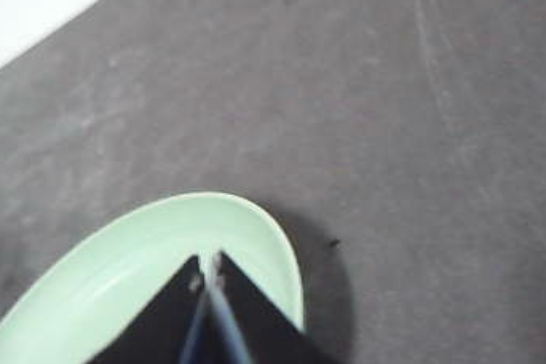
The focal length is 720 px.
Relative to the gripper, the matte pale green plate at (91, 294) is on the left.
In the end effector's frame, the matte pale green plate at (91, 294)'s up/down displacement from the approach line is 5.6 in down.
